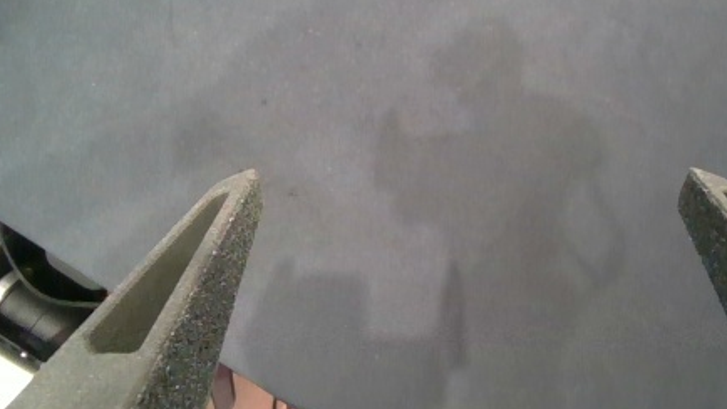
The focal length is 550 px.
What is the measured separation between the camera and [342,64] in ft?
1.14

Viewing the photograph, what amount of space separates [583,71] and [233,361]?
0.29 metres

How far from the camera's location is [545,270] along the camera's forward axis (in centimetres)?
34.5

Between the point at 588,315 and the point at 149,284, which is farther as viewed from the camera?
the point at 588,315

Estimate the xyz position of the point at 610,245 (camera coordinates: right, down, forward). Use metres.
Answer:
(0.166, 0.028, 0.348)

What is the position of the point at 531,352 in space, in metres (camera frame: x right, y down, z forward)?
(0.109, 0.096, 0.340)

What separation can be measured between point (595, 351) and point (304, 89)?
0.830ft

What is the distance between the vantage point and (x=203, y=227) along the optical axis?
0.11m

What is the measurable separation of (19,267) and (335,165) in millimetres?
749

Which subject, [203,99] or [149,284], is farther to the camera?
[203,99]

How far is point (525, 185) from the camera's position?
34.8 cm

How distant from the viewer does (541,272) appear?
0.34 m

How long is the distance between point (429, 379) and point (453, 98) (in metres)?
0.18

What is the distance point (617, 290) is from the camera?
34.6cm

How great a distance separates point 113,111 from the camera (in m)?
0.34

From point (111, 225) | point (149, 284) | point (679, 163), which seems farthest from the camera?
point (679, 163)

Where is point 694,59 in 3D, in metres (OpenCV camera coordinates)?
(0.234, -0.103, 0.362)

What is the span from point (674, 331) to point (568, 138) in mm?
149

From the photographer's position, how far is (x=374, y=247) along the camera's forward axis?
13.41 inches

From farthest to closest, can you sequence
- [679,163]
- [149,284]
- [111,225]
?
[679,163]
[111,225]
[149,284]

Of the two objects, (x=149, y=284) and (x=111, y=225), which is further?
(x=111, y=225)

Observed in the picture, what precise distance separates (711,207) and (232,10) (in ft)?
1.02

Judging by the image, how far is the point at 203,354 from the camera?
9.4 cm
